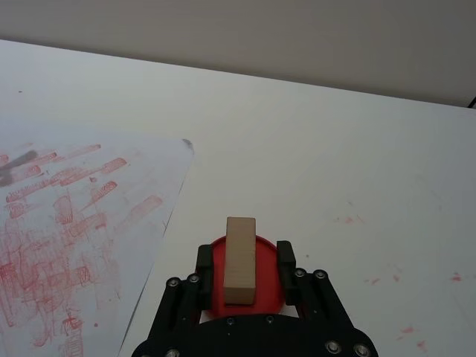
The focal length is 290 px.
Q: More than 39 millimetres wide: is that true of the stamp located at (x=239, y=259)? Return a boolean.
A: false
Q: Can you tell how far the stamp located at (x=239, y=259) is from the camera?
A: 15.8 centimetres
